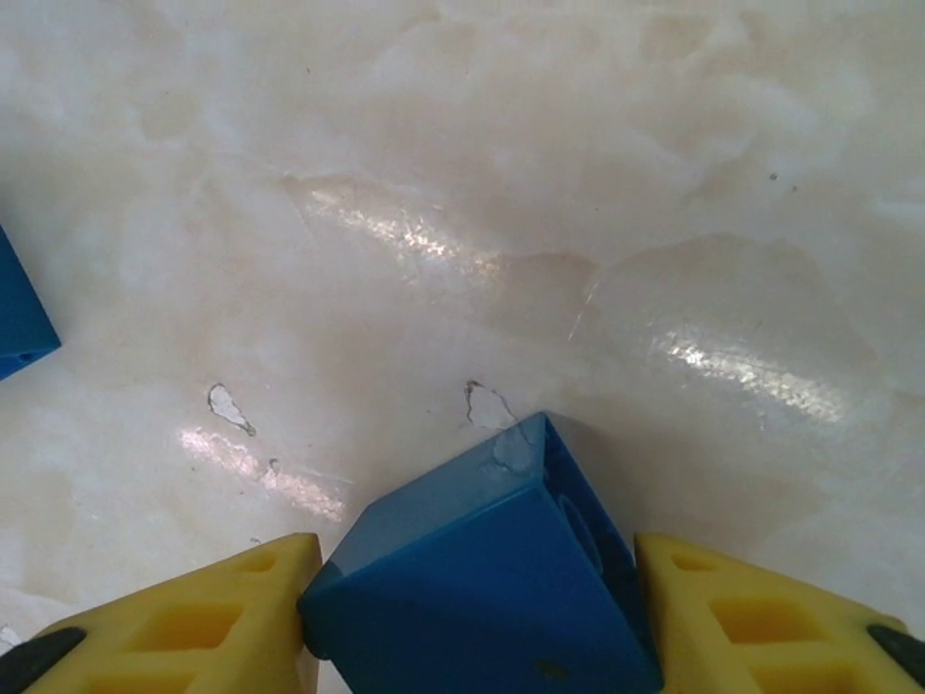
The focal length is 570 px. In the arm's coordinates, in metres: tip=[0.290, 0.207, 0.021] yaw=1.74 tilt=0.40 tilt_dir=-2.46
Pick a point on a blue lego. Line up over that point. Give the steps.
Blue lego: at (492, 593)
Going straight down, the gripper lands at: (466, 568)
Gap right in the picture ≈ 0.007 m
Gap up in the picture ≈ 0.007 m (measured in the arm's xy plane; from this camera angle, the point appears below the landing spot)
Picture right, in the arm's axes = (cos(yaw), sin(yaw)) = (cos(1.74), sin(1.74)) = (-0.168, 0.986)
Picture up, in the arm's axes = (-sin(yaw), cos(yaw)) = (-0.986, -0.168)
Move = gap right · picture right + gap up · picture up = 0.007 · (-0.168, 0.986) + 0.007 · (-0.986, -0.168) = (-0.008, 0.006) m
Target = tip + move = (0.290, 0.207) + (-0.008, 0.006) = (0.282, 0.213) m
Distance to move = √((-0.008)² + 0.006²) = 0.010 m
Lined up already (within 0.02 m)? 0.010 < 0.02, so yes
